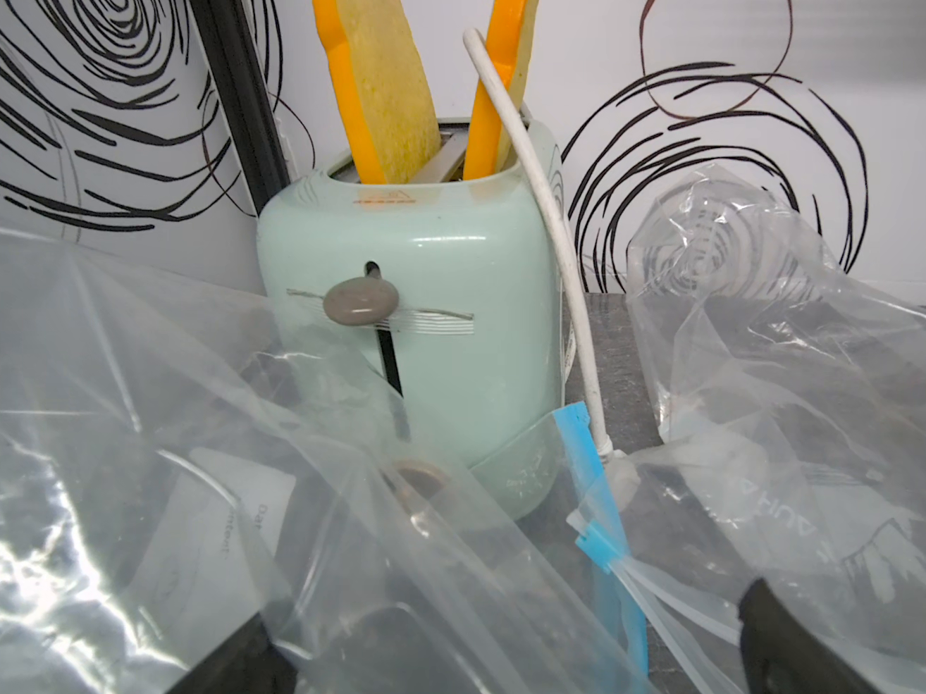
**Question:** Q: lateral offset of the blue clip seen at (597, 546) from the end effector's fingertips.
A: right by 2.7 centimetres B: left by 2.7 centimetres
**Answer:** A: right by 2.7 centimetres

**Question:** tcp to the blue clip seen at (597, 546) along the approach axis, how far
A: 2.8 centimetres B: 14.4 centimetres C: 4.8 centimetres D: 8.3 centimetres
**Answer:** C: 4.8 centimetres

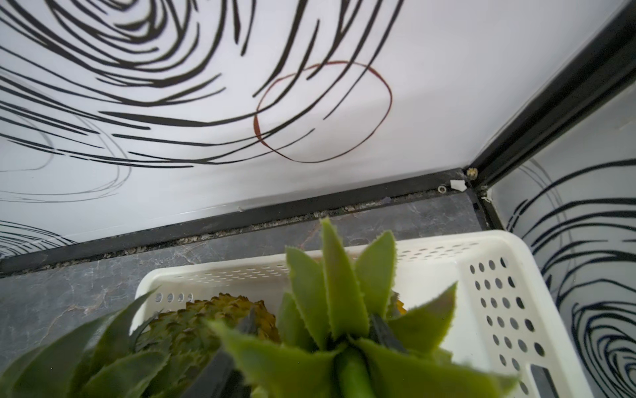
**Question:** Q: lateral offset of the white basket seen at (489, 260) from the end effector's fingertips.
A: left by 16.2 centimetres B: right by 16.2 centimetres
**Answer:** B: right by 16.2 centimetres

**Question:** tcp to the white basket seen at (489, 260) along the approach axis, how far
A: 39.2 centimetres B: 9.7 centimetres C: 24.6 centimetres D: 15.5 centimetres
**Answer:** B: 9.7 centimetres

